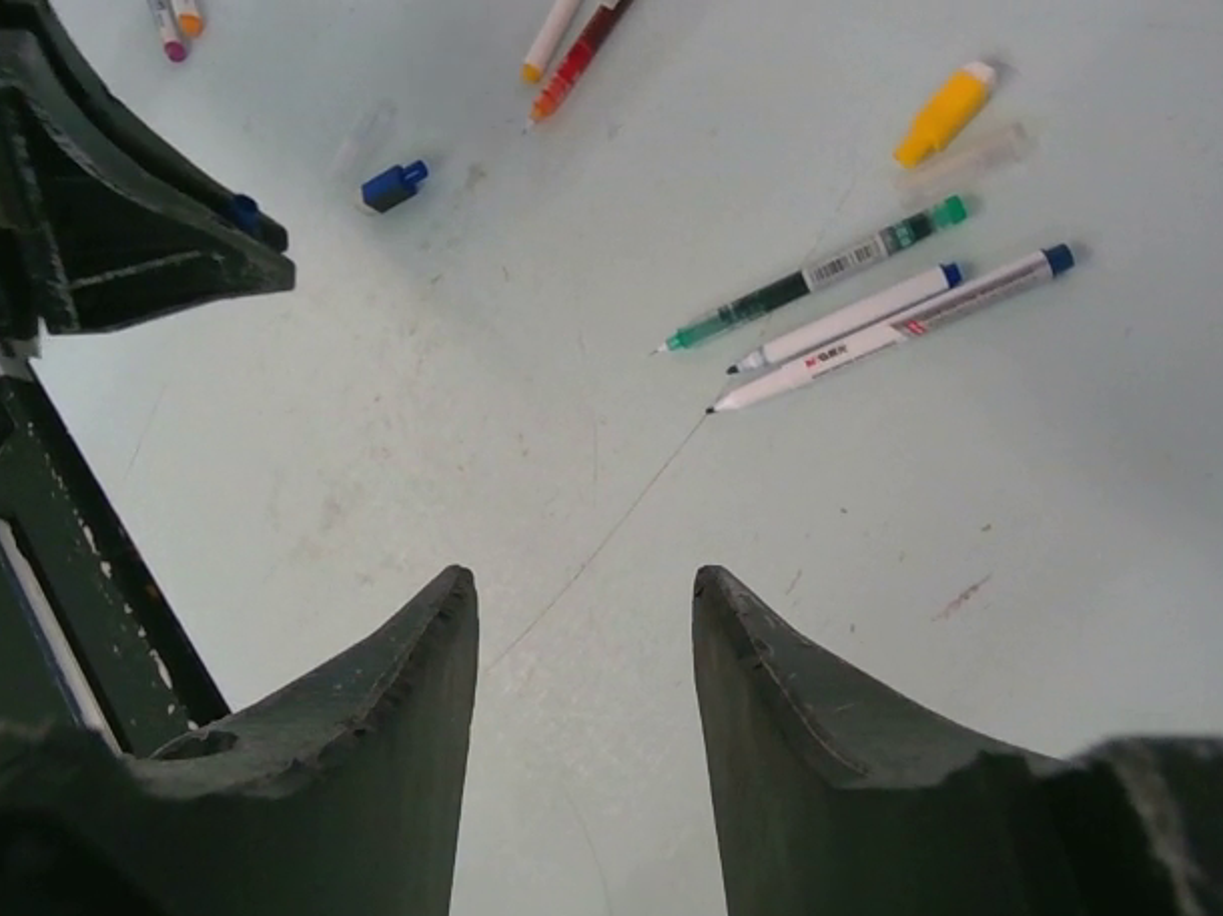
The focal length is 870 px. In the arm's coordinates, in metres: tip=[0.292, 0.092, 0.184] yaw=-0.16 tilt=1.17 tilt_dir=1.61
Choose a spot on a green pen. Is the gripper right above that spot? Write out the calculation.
Green pen: pixel (847, 261)
Going straight down, the gripper lands at: (802, 639)
Gap right in the image ≈ 0.028 m
Gap up in the image ≈ 0.133 m
Image right, in the arm's axes = (cos(yaw), sin(yaw)) = (cos(-0.16), sin(-0.16)) = (0.987, -0.159)
Image up, in the arm's axes = (-sin(yaw), cos(yaw)) = (0.159, 0.987)
Move = gap right × image right + gap up × image up = 0.028 × (0.987, -0.159) + 0.133 × (0.159, 0.987) = (0.049, 0.127) m
New position = tip + move = (0.292, 0.092) + (0.049, 0.127) = (0.341, 0.219) m
Distance to move = √(0.049² + 0.127²) = 0.136 m
Lined up (within 0.02 m)? 0.136 ≥ 0.02, so no
